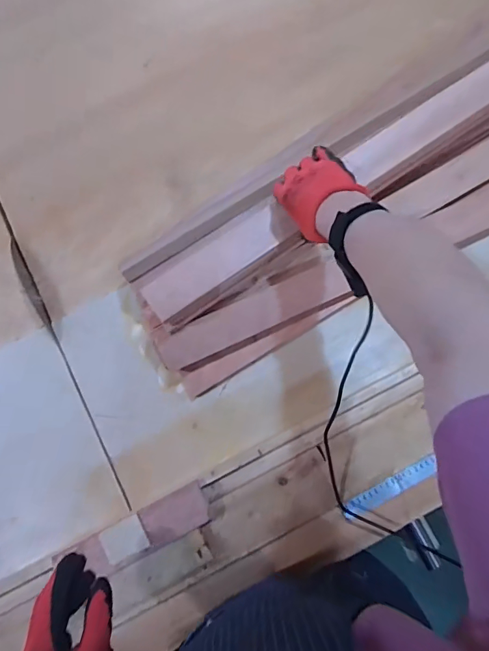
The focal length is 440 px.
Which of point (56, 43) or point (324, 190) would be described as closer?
point (324, 190)

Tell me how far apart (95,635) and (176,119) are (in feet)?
2.555

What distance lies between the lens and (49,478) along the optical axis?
69.7 centimetres

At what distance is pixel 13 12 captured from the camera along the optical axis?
2.729ft

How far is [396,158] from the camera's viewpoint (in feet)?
2.097

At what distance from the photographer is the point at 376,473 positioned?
655mm

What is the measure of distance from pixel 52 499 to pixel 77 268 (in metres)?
0.378

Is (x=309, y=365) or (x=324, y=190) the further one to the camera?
(x=309, y=365)

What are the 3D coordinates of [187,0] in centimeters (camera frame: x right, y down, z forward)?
(-11.3, -64.4, 86.4)

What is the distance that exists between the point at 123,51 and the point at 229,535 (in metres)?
0.864

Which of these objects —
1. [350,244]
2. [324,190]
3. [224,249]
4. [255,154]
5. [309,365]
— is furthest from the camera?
[255,154]

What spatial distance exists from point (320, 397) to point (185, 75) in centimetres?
64.3

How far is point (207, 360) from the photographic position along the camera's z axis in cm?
66.3

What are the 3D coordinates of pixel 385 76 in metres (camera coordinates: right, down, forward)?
(0.250, -0.440, 0.771)

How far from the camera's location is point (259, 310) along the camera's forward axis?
0.650 m

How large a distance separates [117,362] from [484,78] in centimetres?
72.6

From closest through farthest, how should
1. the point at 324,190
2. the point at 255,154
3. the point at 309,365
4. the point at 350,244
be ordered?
the point at 350,244
the point at 324,190
the point at 309,365
the point at 255,154

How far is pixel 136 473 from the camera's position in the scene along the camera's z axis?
670 mm

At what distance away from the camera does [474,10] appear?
2.592ft

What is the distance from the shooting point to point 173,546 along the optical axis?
60.3 centimetres

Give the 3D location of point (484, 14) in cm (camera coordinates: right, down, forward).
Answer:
(43.4, -56.2, 78.7)

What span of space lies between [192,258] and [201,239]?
0.054 metres

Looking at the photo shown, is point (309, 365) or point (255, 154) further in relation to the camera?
point (255, 154)
